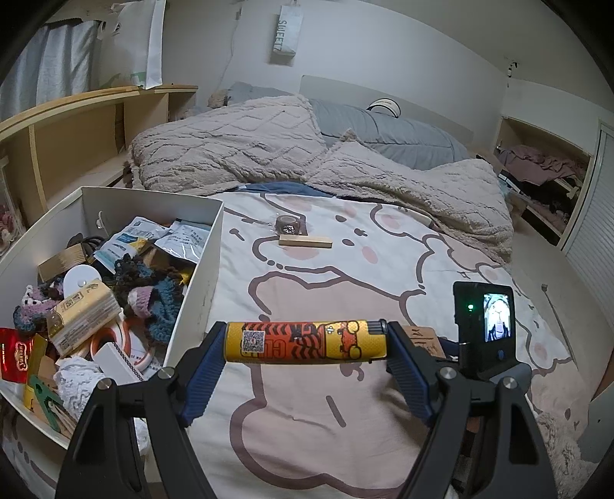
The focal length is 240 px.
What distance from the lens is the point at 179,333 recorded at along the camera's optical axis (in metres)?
0.14

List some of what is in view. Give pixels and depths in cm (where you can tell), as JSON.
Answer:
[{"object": "open white cardboard box", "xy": [209, 248]}, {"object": "yellow-and-orange printed lighter", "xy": [307, 342], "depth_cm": 10.2}, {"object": "cartoon-print bedsheet", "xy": [307, 277], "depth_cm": 37.0}]

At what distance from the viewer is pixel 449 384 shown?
0.06 m

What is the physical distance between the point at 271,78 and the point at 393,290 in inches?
47.08

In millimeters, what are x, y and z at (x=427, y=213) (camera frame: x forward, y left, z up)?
(562, -330, 136)

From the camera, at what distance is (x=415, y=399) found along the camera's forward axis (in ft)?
0.22

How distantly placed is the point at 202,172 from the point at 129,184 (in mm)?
273

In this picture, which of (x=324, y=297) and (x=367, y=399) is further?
(x=324, y=297)

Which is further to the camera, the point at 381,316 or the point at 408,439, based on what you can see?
the point at 381,316

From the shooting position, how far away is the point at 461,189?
606 millimetres

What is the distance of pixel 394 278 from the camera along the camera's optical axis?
39.0 cm

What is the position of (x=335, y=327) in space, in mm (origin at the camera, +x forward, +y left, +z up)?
(106, -14, -29)

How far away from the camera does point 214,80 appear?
906mm

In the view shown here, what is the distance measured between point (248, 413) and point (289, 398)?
4.6cm

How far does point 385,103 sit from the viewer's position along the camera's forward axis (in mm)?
892

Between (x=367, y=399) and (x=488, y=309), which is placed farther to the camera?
(x=367, y=399)

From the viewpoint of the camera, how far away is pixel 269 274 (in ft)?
1.18

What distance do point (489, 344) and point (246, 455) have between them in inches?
9.08
